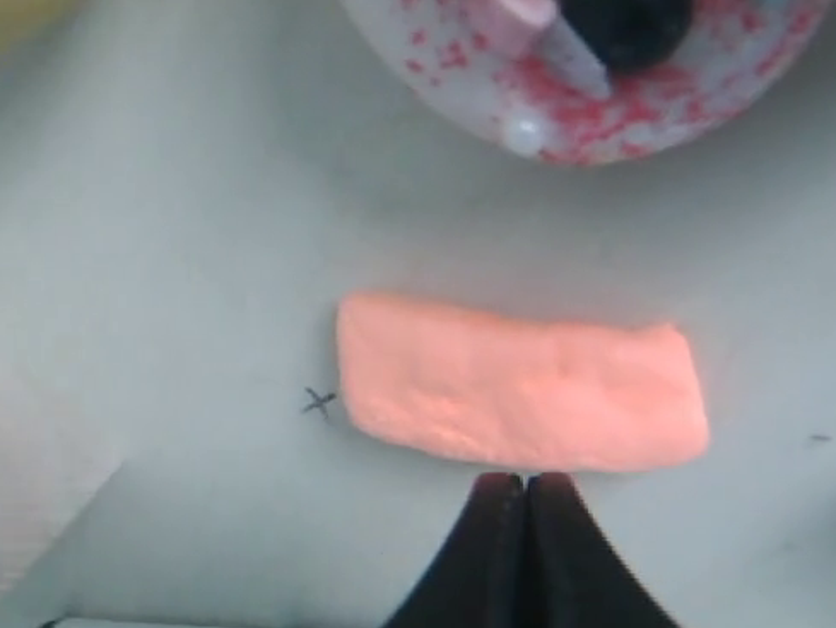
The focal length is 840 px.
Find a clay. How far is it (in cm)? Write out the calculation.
Location: (520, 396)
Edges: (339, 369), (705, 409)
Size in the image = sqrt((705 - 339)**2 + (409 - 369)**2) = 368 px
Physical size ~ 7.5 cm
Depth = focal length * physical size / size in the image = 840 * 7.5 / 368 = 17.1 cm
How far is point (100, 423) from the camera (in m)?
0.21
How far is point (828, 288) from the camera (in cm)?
15.9
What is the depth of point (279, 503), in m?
0.21
